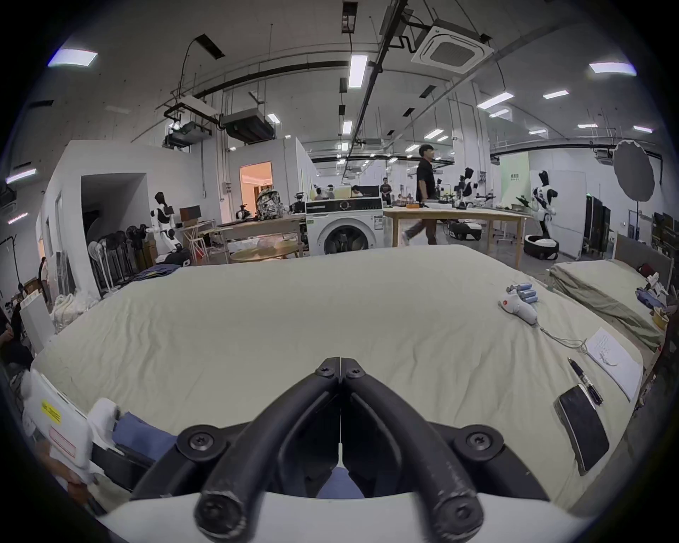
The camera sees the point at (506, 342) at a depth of 0.306 m.
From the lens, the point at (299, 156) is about 5.935 m away.
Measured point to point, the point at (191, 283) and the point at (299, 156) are 6.521 m apart.
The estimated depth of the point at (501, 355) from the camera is 0.281 m.
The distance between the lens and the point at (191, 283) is 0.756 m.
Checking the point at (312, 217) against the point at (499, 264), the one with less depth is the point at (499, 264).
